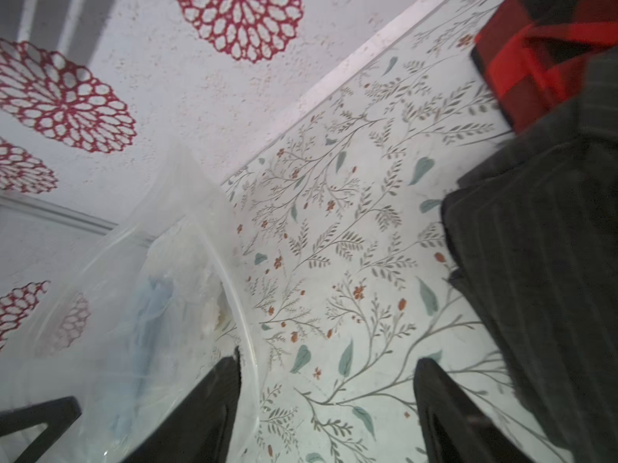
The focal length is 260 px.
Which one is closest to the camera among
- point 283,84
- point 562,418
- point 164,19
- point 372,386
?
point 562,418

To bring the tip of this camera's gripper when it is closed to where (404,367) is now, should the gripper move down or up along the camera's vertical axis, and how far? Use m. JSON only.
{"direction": "down", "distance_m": 0.055}

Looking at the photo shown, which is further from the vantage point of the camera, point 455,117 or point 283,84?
point 283,84

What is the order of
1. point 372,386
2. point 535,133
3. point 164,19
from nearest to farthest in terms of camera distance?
point 535,133, point 372,386, point 164,19

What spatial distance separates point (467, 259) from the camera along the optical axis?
0.161 m

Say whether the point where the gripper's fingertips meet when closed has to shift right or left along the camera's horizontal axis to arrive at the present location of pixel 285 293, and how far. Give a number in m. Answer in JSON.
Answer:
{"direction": "left", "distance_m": 0.036}

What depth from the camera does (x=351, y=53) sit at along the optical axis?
40.1cm

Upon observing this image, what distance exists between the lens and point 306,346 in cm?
28.8

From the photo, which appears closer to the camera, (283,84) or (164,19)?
(164,19)

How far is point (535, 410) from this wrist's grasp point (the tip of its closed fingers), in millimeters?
135

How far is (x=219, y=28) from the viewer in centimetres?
37.7

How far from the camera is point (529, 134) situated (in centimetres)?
16.8

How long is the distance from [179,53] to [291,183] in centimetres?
25.2

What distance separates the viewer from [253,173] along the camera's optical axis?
0.510 m

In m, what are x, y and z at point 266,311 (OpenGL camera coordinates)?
(-0.055, -0.100, -0.355)

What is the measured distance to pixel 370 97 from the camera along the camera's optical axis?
13.54 inches

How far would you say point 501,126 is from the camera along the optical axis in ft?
0.701

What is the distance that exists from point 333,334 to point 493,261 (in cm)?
16.7

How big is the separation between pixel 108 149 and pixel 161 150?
0.104 metres

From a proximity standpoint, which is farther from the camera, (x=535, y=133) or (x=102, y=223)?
(x=102, y=223)

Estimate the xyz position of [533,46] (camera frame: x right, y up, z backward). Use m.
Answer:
(0.173, 0.133, -0.184)

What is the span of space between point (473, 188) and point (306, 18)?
340 millimetres

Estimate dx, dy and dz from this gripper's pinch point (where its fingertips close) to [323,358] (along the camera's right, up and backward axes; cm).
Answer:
(0.8, -7.3, -17.3)

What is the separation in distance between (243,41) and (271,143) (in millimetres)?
156

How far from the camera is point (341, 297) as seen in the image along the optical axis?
0.276 m

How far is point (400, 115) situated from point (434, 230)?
14.4cm

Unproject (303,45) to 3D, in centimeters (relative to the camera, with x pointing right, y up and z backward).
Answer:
(-0.8, 26.6, -39.4)
